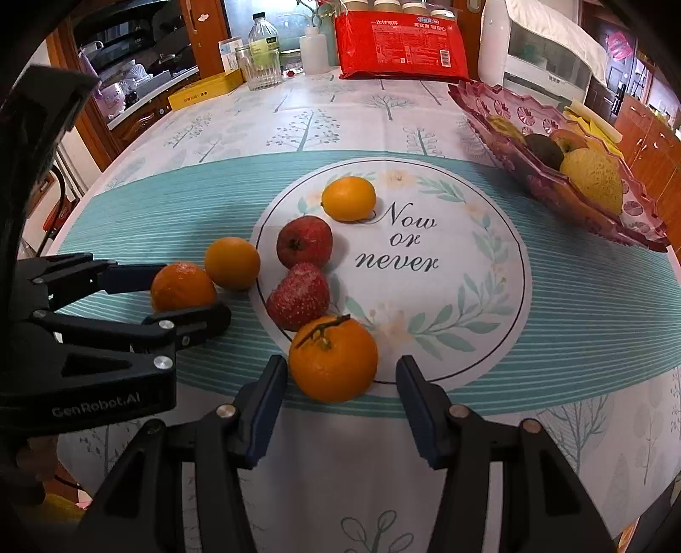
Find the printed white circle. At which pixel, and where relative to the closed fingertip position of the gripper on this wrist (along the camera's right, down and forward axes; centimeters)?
[489, 271], offset (9.8, -5.1, 2.4)

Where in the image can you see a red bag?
[398, 41]

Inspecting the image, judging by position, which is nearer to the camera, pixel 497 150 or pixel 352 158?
pixel 497 150

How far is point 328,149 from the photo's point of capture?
235mm

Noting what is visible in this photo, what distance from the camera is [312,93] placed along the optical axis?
0.346 metres

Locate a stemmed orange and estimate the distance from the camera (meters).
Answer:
(333,359), 0.100 meters

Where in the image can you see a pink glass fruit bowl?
(548, 187)

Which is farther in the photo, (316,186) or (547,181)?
(316,186)

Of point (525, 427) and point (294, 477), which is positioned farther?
point (294, 477)

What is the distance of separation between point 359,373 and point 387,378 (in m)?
0.030

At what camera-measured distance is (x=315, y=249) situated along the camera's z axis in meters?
0.138

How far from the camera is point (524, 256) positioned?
0.158 meters

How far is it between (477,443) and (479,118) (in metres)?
0.192

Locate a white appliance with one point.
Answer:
[540,51]

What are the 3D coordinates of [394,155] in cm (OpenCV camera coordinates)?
(5.2, -13.3, 22.4)

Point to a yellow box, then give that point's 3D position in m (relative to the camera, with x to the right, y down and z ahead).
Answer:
[204,89], at (-0.327, -0.488, 0.413)

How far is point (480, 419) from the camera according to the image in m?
0.069

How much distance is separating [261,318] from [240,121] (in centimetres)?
33.0

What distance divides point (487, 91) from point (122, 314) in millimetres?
446

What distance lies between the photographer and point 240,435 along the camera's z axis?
0.219ft

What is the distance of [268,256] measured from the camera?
0.553 ft

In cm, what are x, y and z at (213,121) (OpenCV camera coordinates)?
(-21.3, -28.5, 32.6)

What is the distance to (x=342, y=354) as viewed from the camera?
10.1 cm
